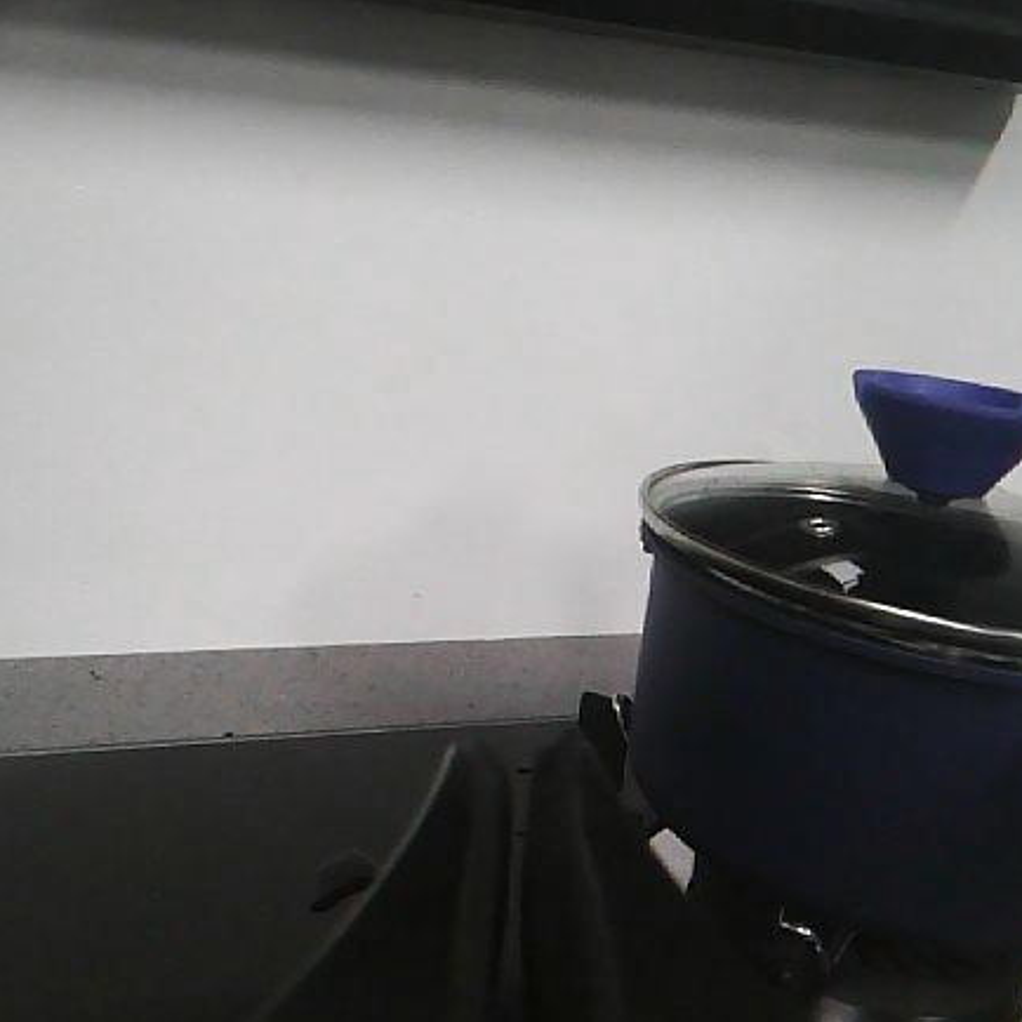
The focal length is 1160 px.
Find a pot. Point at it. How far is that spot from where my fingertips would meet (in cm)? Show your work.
Where the fingertips would meet: at (520, 827), depth ≈ 11.6 cm
Pot: at (924, 691), depth ≈ 27.4 cm
Ahead = object depth − fingertip depth = 27.4 − 11.6 = 15.8 cm
Right of the fingertips ≈ 9.4 cm
Down from the fingertips ≈ 1.2 cm
Straight-line distance = √(ahead² + right² + down²) = √(15.8² + 9.4² + 1.2²) = 18.4 cm
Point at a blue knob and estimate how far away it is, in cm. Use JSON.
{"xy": [950, 436], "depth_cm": 31.2}
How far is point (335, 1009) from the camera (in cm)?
6.9
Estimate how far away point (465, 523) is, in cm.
58.6
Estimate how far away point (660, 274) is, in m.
0.580
